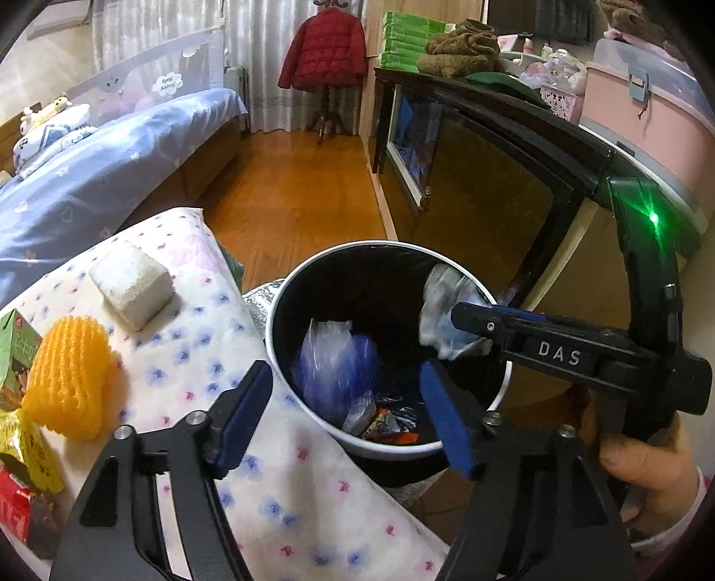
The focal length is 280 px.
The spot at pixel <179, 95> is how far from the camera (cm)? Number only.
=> 119.3
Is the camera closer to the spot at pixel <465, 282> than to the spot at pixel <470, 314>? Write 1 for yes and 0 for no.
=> 0
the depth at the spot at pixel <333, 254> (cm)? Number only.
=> 25.8
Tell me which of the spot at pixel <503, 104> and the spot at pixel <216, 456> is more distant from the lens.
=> spot at pixel <503, 104>
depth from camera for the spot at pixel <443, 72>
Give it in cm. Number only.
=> 60.9
